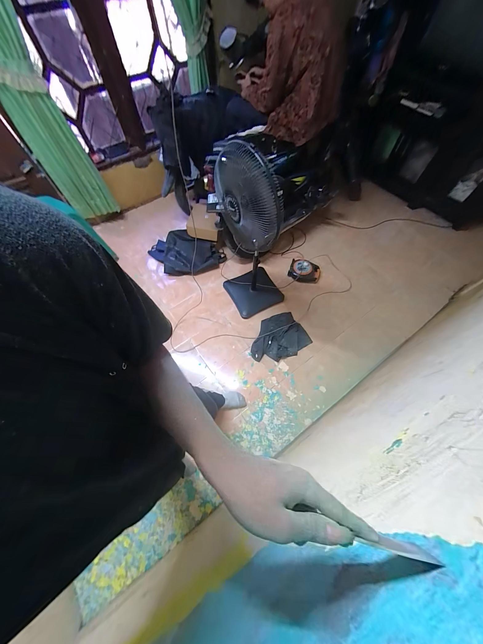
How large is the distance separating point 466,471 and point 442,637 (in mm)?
175

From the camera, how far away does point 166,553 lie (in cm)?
110.3

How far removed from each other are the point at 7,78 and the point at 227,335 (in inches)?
67.50

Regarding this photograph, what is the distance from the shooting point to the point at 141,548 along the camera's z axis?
111.7 cm

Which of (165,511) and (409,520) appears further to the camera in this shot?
(165,511)

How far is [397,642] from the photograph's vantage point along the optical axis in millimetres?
185

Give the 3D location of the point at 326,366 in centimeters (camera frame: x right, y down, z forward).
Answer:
(55.6, 28.7, 150.8)

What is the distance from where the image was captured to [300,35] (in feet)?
4.281

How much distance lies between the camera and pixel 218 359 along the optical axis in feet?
5.094

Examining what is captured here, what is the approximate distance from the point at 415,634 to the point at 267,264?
182.8 cm

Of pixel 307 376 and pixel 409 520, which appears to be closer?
pixel 409 520

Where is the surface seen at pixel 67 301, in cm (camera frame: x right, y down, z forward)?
(-11.7, -1.4, 15.5)

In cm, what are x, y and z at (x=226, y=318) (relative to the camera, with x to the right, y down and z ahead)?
(-11.0, -2.5, 166.6)

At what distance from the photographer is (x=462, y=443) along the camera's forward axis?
1.066 ft

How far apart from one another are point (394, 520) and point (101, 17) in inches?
88.34

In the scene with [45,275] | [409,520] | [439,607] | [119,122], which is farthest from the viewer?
[119,122]

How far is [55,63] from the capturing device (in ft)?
4.039

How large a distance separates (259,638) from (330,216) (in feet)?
8.408

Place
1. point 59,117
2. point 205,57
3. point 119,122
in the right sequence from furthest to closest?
point 119,122 > point 205,57 > point 59,117

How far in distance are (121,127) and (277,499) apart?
2.215 meters

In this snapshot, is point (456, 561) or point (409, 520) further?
point (409, 520)

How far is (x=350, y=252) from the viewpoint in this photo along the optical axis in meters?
2.069

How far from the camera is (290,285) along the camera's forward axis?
1.785 metres
